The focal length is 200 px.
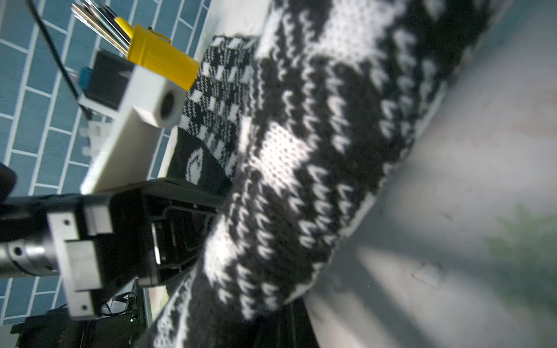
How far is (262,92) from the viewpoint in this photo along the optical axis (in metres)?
0.062

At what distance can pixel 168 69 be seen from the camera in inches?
12.78

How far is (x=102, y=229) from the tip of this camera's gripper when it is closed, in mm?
91

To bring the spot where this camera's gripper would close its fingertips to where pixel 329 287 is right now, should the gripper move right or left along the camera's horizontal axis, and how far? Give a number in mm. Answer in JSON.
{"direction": "right", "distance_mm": 29}

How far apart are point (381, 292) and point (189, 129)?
28.8cm

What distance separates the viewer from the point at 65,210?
0.089 m

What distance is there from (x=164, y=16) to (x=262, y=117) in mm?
592

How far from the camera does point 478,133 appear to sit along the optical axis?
82mm

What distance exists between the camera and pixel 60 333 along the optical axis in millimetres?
284

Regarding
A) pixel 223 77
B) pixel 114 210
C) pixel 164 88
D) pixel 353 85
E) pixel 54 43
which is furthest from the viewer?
pixel 54 43

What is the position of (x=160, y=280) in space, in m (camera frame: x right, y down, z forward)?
(-0.075, 0.061, 0.124)

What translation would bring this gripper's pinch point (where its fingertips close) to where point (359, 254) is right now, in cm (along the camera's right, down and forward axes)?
(4.3, -1.2, 1.1)

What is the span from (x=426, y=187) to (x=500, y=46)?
0.062m

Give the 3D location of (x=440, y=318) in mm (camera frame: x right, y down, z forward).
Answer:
(66, 53, 79)

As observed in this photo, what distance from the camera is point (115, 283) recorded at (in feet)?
0.344

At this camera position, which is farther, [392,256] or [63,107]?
[63,107]

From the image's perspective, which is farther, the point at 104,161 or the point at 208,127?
the point at 208,127

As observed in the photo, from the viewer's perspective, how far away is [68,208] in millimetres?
89

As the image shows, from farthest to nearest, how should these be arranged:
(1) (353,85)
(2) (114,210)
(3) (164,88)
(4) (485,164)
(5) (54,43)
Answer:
(5) (54,43)
(3) (164,88)
(2) (114,210)
(4) (485,164)
(1) (353,85)

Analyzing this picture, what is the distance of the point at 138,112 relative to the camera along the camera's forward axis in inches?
4.81

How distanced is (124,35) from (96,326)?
45.1cm

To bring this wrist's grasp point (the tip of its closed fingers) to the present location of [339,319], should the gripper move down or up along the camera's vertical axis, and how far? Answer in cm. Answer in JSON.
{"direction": "down", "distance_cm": 2.2}

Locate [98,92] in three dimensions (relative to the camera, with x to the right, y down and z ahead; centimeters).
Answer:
(-11.0, -4.8, 11.9)

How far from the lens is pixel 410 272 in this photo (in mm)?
89

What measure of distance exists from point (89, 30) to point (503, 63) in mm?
636

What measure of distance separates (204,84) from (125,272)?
23.5 centimetres
